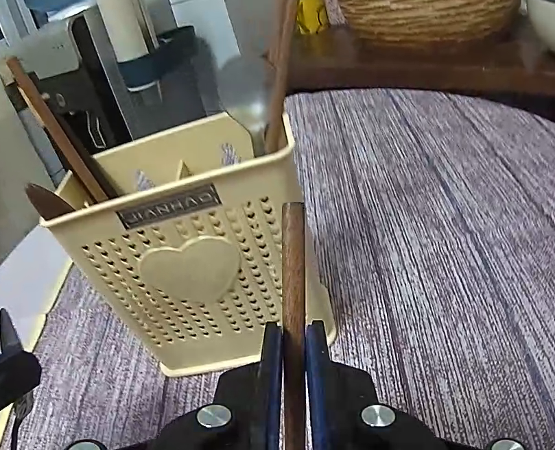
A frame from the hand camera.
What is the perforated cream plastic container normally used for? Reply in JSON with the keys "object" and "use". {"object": "perforated cream plastic container", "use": "holding and draining chopsticks, spoons and other utensils"}
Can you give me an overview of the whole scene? A cream utensil holder with a raised heart on its front stands on a grey, streaked surface, with wooden sticks and other utensils inside it. In front of it, a dark gripper grasps a brown wooden stick. Behind are some grey and black equipment and part of a woven basket on a dark brown surface.
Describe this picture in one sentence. A black gripper holds a brown wooden stick upright in front of a cream plastic utensil holder on a grey, streaky-patterned surface.
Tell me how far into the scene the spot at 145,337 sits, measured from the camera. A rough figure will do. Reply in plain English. I'd estimate 11 inches.
